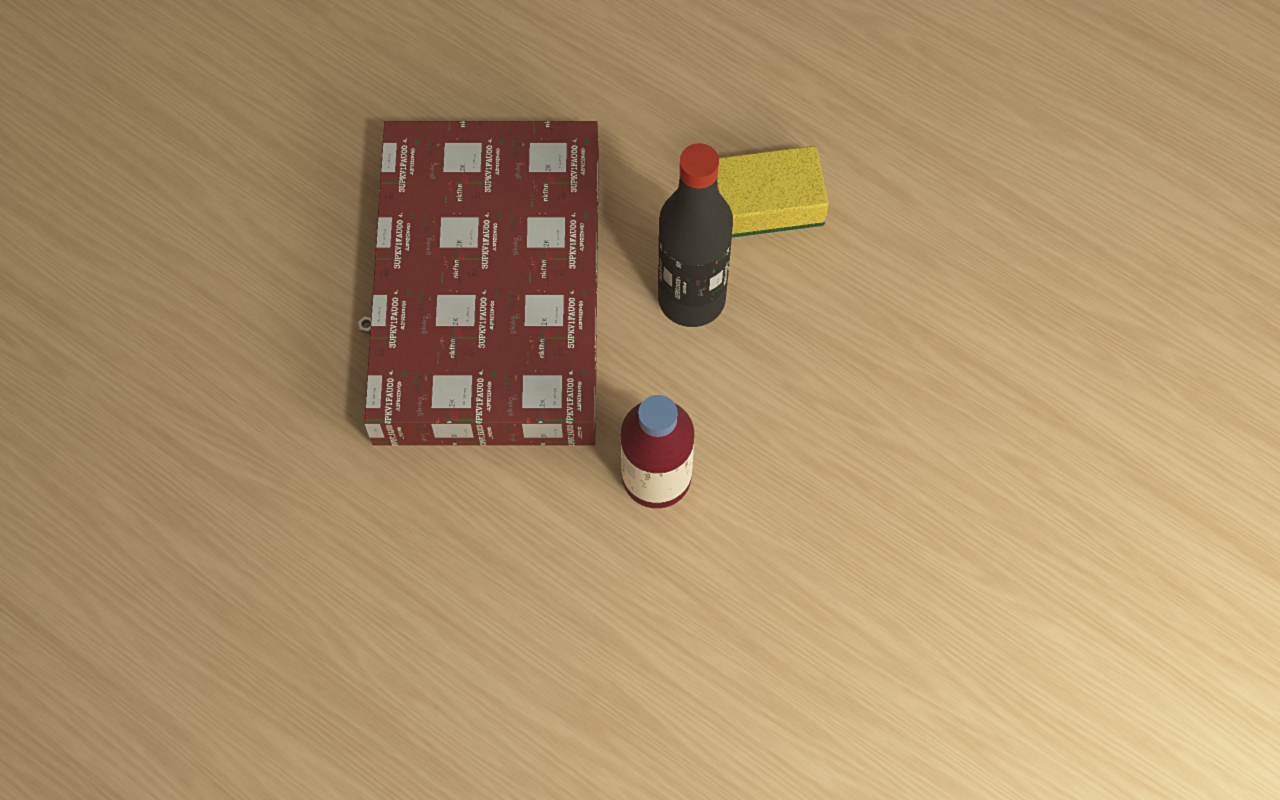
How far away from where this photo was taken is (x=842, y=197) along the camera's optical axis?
5.397 feet

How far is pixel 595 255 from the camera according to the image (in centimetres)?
156.5

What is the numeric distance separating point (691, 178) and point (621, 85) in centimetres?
32.9

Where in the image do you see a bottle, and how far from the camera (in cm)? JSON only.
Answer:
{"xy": [657, 452], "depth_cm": 143.1}

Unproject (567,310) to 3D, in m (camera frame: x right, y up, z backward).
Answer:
(-0.061, 0.076, -1.544)

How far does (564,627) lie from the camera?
4.875ft

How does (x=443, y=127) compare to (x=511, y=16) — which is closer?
(x=443, y=127)

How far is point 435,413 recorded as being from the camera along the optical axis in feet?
4.94

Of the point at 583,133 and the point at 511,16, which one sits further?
the point at 511,16

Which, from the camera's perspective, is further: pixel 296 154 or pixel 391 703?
pixel 296 154

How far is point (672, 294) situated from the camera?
154.9 centimetres

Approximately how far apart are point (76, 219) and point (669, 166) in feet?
1.75

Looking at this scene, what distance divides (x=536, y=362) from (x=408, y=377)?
0.11m

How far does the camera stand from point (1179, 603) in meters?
1.49

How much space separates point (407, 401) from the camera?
151.1cm

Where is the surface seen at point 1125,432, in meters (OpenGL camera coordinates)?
(0.413, -0.028, -1.554)

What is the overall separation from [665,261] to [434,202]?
22.1 centimetres

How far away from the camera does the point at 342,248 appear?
63.97 inches
